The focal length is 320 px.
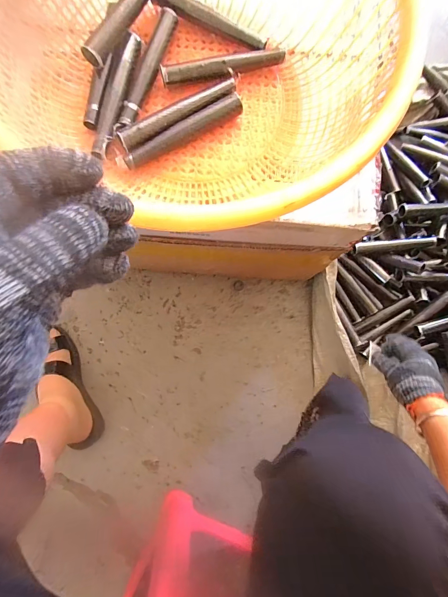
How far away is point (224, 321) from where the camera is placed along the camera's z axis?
0.656 m

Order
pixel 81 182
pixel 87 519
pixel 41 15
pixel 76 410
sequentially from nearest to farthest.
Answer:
1. pixel 81 182
2. pixel 41 15
3. pixel 76 410
4. pixel 87 519

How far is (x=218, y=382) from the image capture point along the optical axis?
0.639 meters

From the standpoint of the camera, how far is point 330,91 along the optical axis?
371mm

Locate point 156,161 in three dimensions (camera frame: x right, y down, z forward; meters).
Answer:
(-0.079, -0.159, 0.373)

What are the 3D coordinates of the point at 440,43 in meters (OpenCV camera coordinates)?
(0.493, -0.582, 0.733)

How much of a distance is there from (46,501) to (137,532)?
0.178 meters

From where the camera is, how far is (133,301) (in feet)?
2.158

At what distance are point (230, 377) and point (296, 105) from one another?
0.471 meters

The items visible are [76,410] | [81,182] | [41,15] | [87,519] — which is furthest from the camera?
[87,519]

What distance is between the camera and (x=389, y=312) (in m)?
0.620

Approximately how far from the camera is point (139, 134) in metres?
0.356

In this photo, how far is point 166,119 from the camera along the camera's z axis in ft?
1.189

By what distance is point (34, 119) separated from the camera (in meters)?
0.325

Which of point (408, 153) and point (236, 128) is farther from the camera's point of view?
point (408, 153)

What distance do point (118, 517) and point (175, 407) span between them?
0.229 m

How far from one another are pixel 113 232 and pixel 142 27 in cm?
37.4

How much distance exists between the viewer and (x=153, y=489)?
24.06 inches

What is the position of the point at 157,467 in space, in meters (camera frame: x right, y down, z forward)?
(-0.127, 0.322, 0.611)

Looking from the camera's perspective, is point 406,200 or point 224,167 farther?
point 406,200

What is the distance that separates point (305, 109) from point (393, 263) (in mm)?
341

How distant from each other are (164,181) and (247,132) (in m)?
0.117

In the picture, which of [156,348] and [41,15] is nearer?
[41,15]
